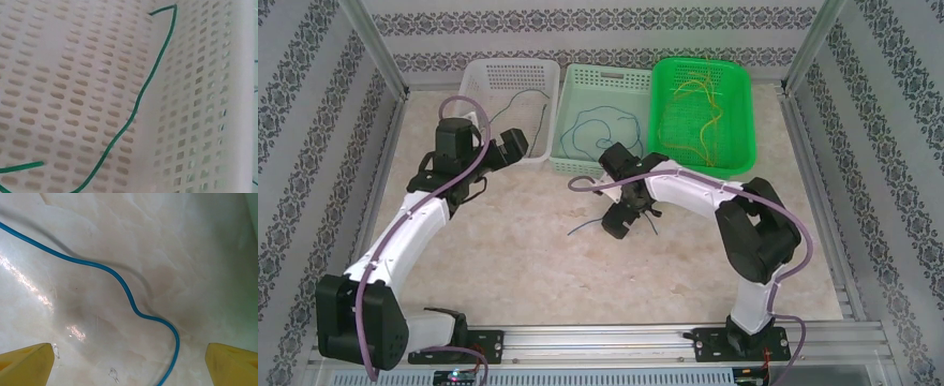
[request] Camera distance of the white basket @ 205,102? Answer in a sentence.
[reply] From the lens, the white basket @ 205,102 is about 28.0 centimetres away.
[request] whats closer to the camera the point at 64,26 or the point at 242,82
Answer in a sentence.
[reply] In the comparison between the point at 64,26 and the point at 242,82, the closer to the camera is the point at 242,82.
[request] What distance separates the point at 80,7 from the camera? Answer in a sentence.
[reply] The scene depth at the point at 80,7 is 36.3 centimetres.
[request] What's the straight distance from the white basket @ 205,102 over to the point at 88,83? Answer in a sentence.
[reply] In the real scene, the white basket @ 205,102 and the point at 88,83 are separated by 10.5 centimetres, point to point.
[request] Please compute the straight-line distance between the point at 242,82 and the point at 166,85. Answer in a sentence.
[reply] The actual distance between the point at 242,82 and the point at 166,85 is close to 9.3 centimetres.
